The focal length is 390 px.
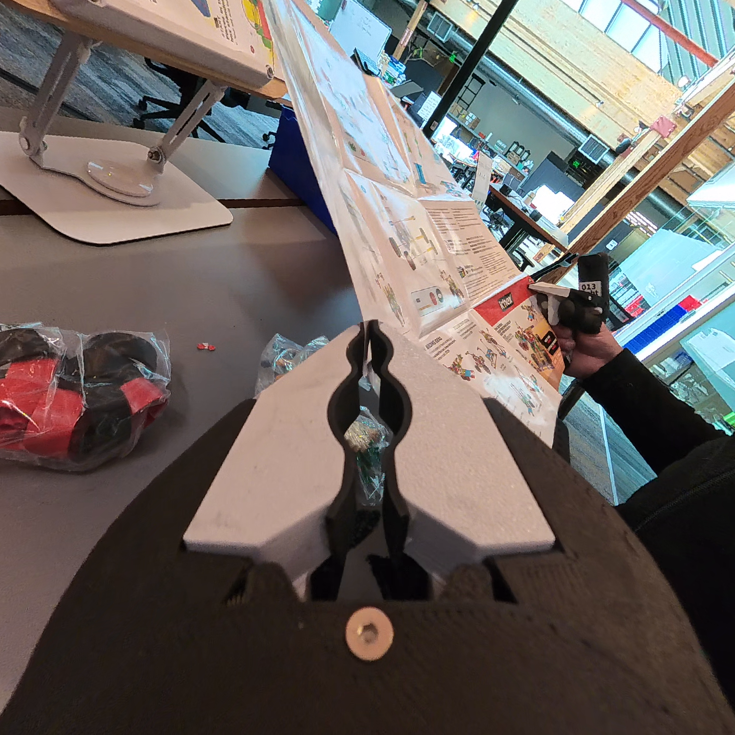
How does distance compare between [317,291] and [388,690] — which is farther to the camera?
[317,291]

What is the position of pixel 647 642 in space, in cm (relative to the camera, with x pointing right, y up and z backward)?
(3.8, -3.7, -5.1)

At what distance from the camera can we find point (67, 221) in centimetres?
35.2

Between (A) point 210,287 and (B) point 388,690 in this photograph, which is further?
(A) point 210,287

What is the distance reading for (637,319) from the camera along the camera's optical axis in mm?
4841

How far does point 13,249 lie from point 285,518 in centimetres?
37.4

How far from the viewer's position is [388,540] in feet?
1.009

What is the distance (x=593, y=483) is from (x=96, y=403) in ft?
10.521

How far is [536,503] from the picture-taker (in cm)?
7.0

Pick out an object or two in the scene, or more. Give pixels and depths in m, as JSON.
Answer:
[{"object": "grey flat-topped desk", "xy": [61, 284], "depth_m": 0.309}, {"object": "flat base plate", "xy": [101, 184], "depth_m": 0.405}]

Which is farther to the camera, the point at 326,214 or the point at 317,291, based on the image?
the point at 326,214

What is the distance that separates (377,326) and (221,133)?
162.94 inches

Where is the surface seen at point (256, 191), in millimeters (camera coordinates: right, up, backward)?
(-179, 288, -629)

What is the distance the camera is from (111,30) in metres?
0.287

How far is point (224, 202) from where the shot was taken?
55.0 centimetres

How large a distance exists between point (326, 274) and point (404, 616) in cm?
54.6

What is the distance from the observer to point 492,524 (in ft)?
0.217

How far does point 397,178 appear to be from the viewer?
0.996 ft
